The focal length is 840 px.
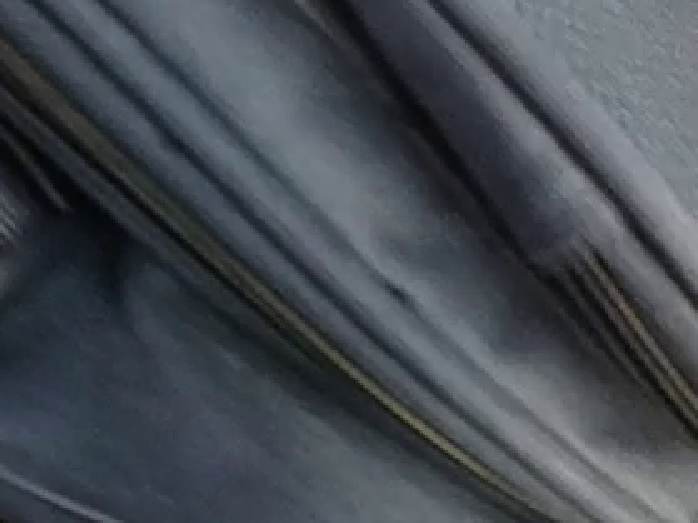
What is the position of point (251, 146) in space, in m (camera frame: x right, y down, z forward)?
(-0.009, -0.011, 0.080)

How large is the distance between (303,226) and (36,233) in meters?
0.030

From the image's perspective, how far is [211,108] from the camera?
3.14 inches

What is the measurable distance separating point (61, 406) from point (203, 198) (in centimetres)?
2.7

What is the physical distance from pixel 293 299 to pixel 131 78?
0.027 m

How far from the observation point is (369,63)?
0.082 metres

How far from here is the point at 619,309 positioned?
0.261ft

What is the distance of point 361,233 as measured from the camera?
81 mm

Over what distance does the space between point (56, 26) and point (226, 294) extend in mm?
33

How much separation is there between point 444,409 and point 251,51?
4.1cm

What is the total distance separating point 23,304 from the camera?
8.6 cm

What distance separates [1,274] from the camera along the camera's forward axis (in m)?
0.084

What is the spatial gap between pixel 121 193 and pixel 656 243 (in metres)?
0.054

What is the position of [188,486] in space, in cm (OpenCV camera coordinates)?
(-1.7, 2.3, 8.5)

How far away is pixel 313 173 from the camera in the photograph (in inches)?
3.17

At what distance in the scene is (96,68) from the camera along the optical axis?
7.9cm

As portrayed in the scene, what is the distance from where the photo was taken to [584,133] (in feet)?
0.249

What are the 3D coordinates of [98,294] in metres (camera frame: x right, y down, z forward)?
(-0.027, 0.003, 0.089)
